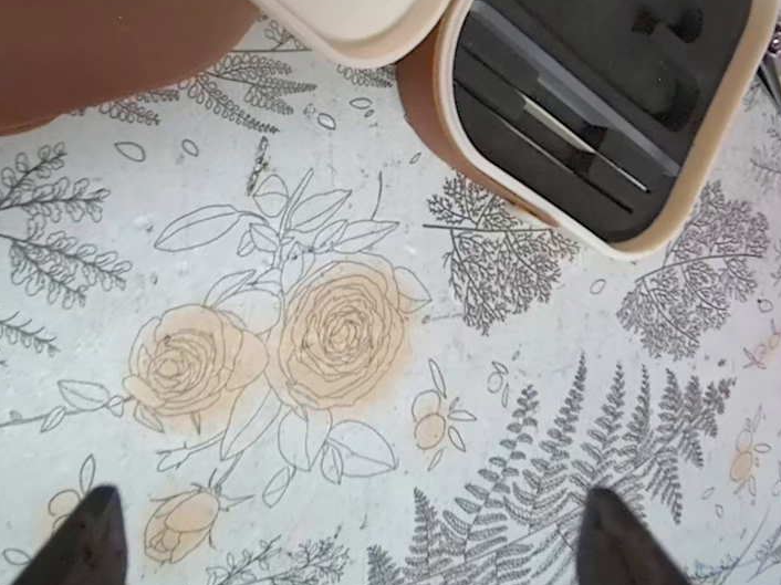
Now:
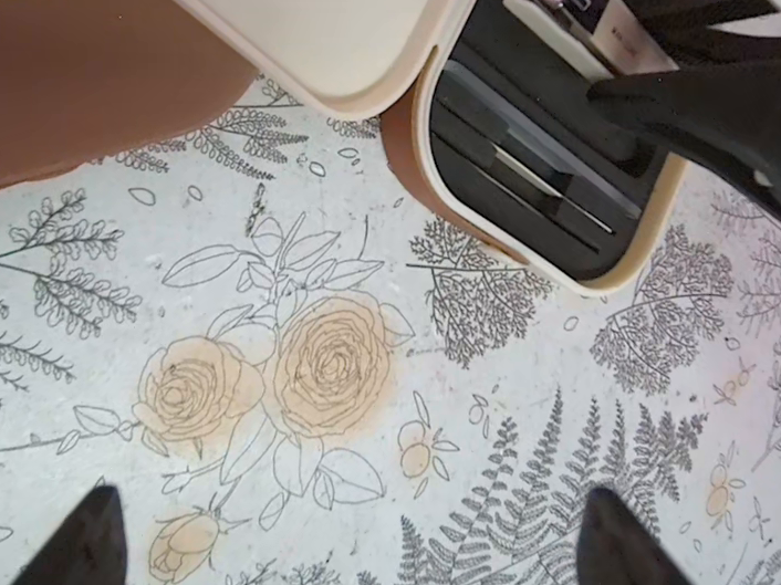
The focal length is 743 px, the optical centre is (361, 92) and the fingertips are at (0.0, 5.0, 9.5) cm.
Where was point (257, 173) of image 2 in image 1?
[260, 126]
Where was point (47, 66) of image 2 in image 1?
[11, 3]
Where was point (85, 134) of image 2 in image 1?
[61, 82]
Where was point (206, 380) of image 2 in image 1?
[204, 351]
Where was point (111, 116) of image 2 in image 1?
[91, 62]
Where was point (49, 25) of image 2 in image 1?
out of view
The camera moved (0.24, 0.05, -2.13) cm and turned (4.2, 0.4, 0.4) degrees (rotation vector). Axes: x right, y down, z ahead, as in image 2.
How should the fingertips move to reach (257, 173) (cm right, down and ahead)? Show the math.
In image 1: (260, 126)
Lens distortion: small
Without the rotation = (260, 126) rotated by (-4.2, -0.4, -0.4) degrees = (255, 182)
Shift in y = 182 - 173 = 9 px, too small to triangulate
Depth by eye ≈ 19.3 cm
Right of the camera = (x - centre x) · depth / focal length = (257 - 361) · 19.3 / 743 = -2.7 cm
Down from the camera = (y - centre y) · depth / focal length = (173 - 92) · 19.3 / 743 = 2.1 cm
Offset = (right, down, depth) - fingertips = (-2.7, 2.1, 19.3) - (0.0, 5.0, 9.5) = (-2.7, -2.9, 9.8) cm
Is that point where the fingertips would close? no
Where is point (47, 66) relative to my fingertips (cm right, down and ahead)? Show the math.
In image 1: (11, 3)
Lens distortion: small
Without the rotation = (11, 3) rotated by (-4.2, -0.4, -0.4) degrees = (6, 60)
Shift in x = 6 - 47 = -41 px
Pixels from centre = 6 - 361 = -355 px
Depth = (focal length · move right - pixels from centre · move ahead) / shift = (743 · 0.24 - (-355) · (-2.13)) / (-41) = (178.32 - 756.15) / (-41) = -577.83 / (-41) = 14.1 cm
Right of the camera = (x - centre x) · depth / focal length = (47 - 361) · 14.1 / 743 = -6.0 cm
Down from the camera = (y - centre y) · depth / focal length = (66 - 92) · 14.1 / 743 = -0.5 cm
Offset = (right, down, depth) - fingertips = (-6.0, -0.5, 14.1) - (0.0, 5.0, 9.5) = (-6.0, -5.5, 4.6) cm
Is that point where the fingertips would close? no
